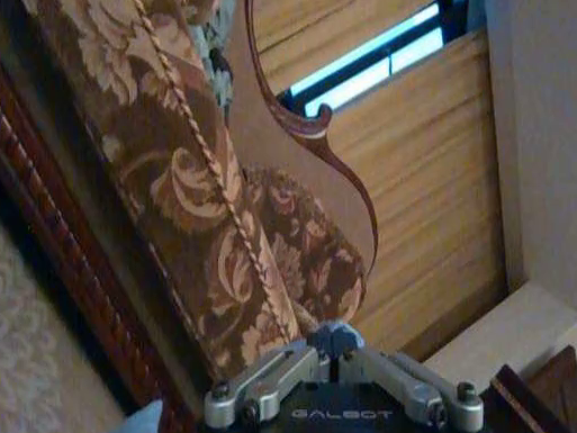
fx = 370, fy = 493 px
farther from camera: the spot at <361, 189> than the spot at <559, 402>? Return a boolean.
False
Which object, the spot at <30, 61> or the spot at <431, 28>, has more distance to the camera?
The spot at <431, 28>
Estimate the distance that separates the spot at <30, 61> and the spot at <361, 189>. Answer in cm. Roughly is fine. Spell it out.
One hundred sixty-two centimetres
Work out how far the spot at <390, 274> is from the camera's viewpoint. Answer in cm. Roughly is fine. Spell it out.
Two hundred ninety-five centimetres
